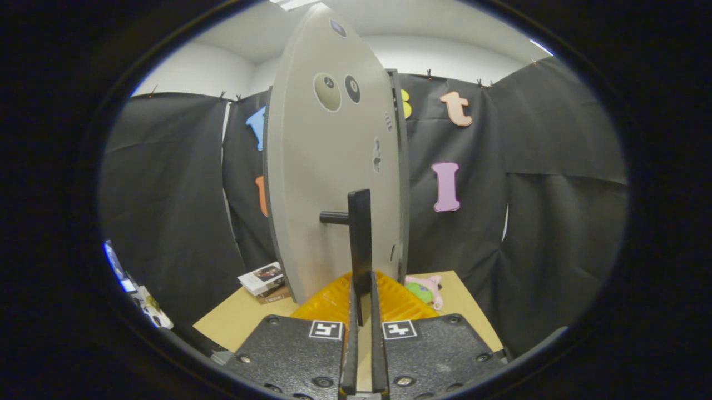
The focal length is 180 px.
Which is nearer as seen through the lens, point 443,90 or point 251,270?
point 443,90

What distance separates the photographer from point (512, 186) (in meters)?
0.817

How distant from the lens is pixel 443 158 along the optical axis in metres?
0.897

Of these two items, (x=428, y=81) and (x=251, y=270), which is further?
(x=251, y=270)

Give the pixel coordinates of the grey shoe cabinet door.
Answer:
(329, 183)

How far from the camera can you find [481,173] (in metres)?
0.877

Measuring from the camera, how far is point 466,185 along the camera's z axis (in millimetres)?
899

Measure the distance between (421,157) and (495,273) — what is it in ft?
3.528

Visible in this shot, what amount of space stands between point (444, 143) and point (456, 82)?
0.591 metres

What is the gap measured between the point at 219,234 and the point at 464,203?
1.554m

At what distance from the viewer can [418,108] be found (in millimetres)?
872

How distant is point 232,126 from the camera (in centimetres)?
93.3

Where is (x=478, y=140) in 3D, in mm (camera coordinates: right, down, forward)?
(713, -429, 851)

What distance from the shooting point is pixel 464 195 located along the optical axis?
90.8 cm

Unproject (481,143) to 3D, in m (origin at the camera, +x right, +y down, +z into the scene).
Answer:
(0.738, -0.416, 0.851)

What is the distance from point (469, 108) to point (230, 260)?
6.515ft

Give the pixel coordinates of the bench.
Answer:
(233, 322)

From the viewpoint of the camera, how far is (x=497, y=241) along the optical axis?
2.978ft
